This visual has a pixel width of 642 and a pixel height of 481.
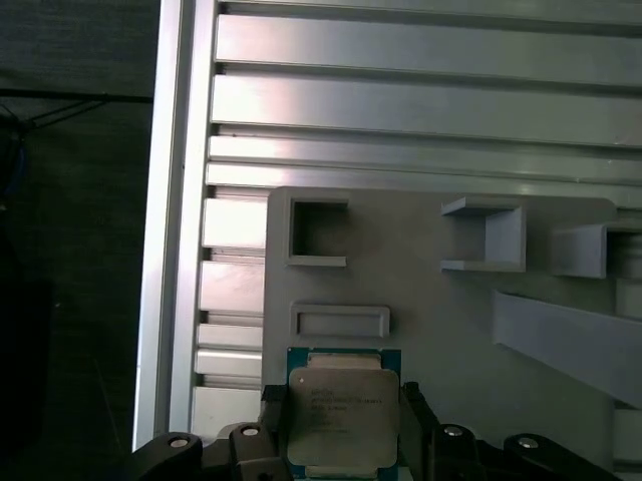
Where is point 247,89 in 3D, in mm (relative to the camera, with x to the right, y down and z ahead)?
(-46, -100, 255)

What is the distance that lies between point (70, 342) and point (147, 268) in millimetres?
1043

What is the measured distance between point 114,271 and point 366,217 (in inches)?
40.98

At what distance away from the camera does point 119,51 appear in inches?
44.48

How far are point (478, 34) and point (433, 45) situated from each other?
0.099 ft

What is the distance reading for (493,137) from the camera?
25.4 centimetres

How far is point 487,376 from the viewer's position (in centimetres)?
24.4

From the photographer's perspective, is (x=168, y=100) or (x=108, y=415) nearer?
(x=168, y=100)

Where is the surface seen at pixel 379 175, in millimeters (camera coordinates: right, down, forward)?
(39, -44, 254)

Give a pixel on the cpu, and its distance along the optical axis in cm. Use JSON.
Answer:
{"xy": [343, 415], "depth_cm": 15.2}

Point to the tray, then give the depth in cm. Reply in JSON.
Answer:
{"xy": [431, 302], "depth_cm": 24.5}

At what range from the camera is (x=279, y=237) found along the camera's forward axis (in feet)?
0.81

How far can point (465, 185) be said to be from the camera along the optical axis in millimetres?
254

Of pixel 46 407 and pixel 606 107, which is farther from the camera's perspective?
pixel 46 407

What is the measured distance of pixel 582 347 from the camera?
16.4cm

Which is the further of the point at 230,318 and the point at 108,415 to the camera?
the point at 108,415

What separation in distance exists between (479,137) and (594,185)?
0.08 m

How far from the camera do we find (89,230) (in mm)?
1102

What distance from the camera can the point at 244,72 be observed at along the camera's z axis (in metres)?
0.26
